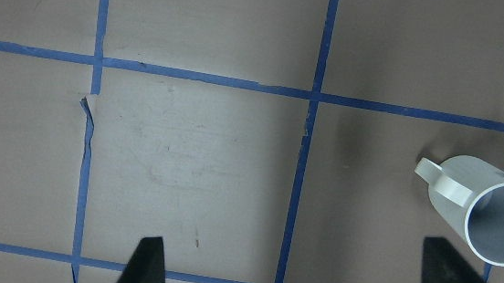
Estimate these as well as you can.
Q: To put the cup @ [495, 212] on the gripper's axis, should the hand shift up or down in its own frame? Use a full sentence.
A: For pointing at the cup @ [495, 212], the required vertical shift in the gripper's own frame is down.
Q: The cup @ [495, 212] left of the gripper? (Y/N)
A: N
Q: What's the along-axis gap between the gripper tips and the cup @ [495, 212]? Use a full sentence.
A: Projected onto the approach axis, the distance from the fingertips to the cup @ [495, 212] comes to 0.293m.
